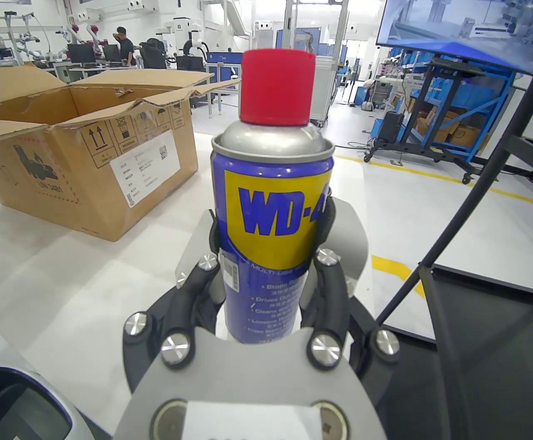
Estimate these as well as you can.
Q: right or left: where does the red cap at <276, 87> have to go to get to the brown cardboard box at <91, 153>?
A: Left
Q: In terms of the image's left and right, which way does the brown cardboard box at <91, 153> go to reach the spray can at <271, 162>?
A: Right
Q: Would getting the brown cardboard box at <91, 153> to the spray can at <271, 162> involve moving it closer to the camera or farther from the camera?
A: Closer
